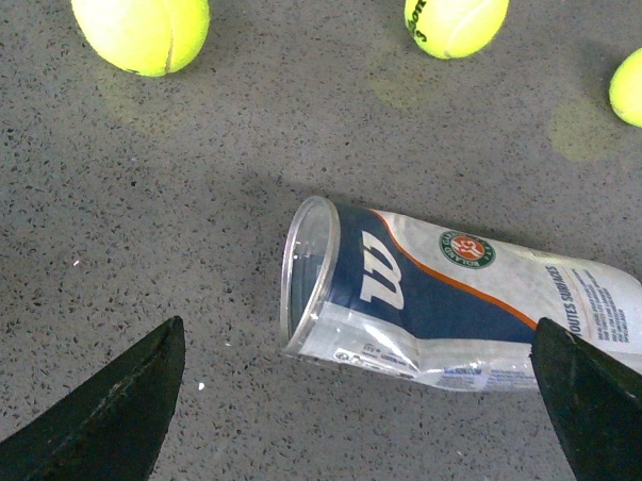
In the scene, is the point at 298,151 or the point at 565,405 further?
the point at 298,151

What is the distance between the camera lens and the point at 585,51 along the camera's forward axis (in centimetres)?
38.1

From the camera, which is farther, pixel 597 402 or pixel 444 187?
pixel 444 187

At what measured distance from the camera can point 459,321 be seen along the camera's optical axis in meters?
0.200

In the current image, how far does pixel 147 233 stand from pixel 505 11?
26.7cm

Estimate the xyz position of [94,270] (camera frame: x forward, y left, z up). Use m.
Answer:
(0.209, 0.113, -0.015)

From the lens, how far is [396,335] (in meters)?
0.185

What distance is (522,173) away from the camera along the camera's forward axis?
318mm

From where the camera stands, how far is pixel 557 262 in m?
0.239

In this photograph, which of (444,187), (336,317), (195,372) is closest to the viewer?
(336,317)

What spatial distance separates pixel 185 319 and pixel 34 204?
95 mm

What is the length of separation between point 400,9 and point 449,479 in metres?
0.324

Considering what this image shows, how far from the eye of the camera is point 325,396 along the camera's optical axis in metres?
0.227

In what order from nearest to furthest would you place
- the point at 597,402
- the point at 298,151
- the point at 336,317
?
the point at 597,402
the point at 336,317
the point at 298,151

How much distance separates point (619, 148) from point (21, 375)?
0.447 meters

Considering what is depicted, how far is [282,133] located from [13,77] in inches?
5.83

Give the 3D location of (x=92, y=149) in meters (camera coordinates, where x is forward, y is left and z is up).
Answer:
(0.226, 0.123, 0.049)

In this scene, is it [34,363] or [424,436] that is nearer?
[34,363]

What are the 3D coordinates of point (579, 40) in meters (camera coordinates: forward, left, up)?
(0.383, -0.232, 0.179)

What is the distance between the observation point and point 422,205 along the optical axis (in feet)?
0.926

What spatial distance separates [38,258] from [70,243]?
1.6cm

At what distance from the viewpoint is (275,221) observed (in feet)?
0.807

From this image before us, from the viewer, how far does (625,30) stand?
0.407 metres
